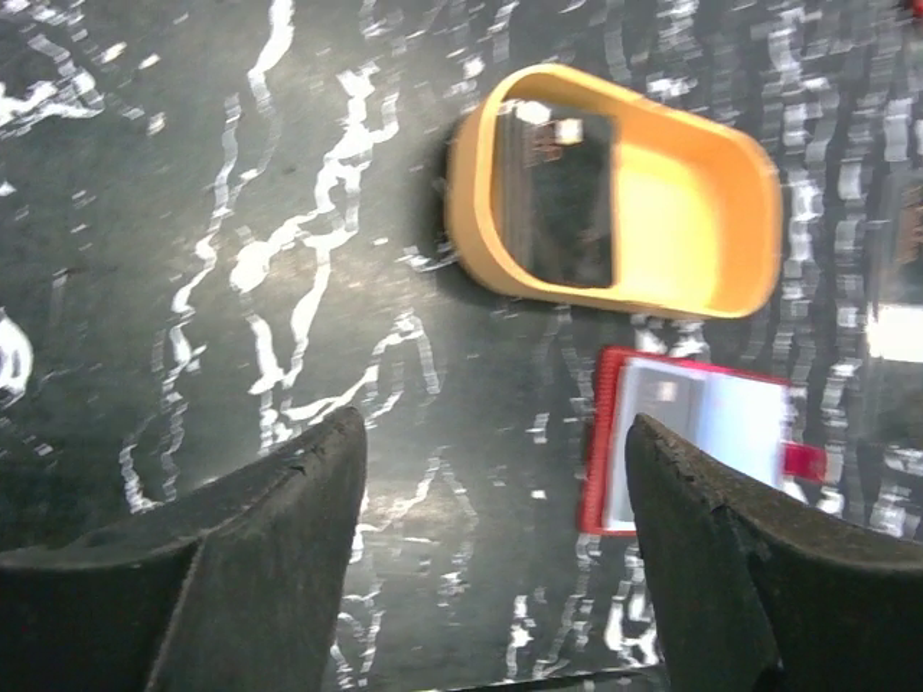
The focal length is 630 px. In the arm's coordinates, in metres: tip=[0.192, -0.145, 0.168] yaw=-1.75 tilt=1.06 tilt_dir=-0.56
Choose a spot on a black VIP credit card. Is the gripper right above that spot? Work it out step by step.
Black VIP credit card: at (554, 137)
Going straight down, the gripper lands at: (313, 410)
Gap right in the picture ≈ 0.097 m
Gap up in the picture ≈ 0.128 m
Picture right, in the arm's axes = (cos(yaw), sin(yaw)) = (cos(-1.75), sin(-1.75)) = (-0.178, -0.984)
Picture up, in the arm's axes = (-sin(yaw), cos(yaw)) = (0.984, -0.178)
Move = gap right × picture right + gap up × picture up = 0.097 × (-0.178, -0.984) + 0.128 × (0.984, -0.178) = (0.109, -0.118) m
Goal = tip + move = (0.192, -0.145) + (0.109, -0.118) = (0.301, -0.263) m
Distance to move = √(0.109² + (-0.118)²) = 0.161 m
Lined up (within 0.02 m)? 0.161 ≥ 0.02, so no
